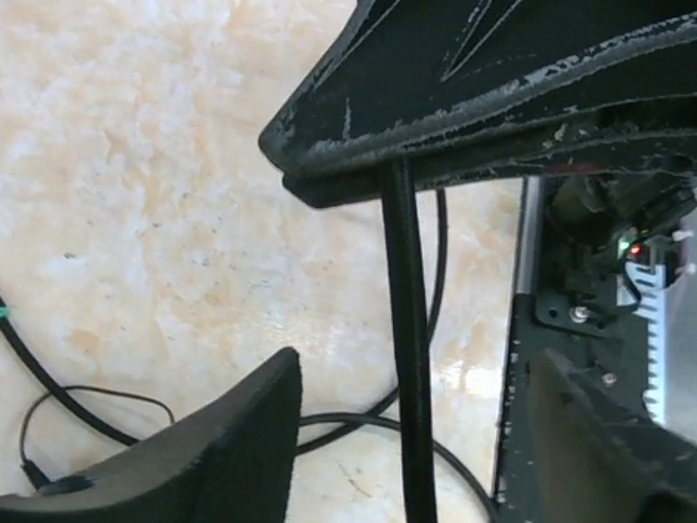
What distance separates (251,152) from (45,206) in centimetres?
14.0

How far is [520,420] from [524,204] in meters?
0.173

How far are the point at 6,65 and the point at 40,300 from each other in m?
0.174

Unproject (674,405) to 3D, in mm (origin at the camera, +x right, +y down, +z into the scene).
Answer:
(251, 111, 464)

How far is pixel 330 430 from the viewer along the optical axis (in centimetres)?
41.5

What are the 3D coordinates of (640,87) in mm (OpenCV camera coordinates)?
(50, -30, 106)

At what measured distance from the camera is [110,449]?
38.9 cm

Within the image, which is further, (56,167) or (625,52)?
(56,167)

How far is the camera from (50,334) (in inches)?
16.03

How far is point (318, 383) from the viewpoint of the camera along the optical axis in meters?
0.426

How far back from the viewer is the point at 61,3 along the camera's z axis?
494 mm

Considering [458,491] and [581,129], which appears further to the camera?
[458,491]

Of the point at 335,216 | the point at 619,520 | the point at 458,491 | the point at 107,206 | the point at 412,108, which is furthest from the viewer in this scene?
the point at 335,216

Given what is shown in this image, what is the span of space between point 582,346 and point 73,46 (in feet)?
1.419

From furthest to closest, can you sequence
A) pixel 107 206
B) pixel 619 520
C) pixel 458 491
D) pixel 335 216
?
pixel 335 216 > pixel 107 206 > pixel 458 491 > pixel 619 520

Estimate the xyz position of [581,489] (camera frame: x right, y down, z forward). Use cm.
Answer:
(4.1, 4.1, 10.8)

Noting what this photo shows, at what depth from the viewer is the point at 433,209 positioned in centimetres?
49.1

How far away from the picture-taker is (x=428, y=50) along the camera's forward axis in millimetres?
121

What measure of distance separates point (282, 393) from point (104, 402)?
0.298 meters

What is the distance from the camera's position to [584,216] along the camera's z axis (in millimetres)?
462

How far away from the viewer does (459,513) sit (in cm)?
41.1

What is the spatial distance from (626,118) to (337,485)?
33.9 centimetres

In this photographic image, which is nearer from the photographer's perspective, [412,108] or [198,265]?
[412,108]
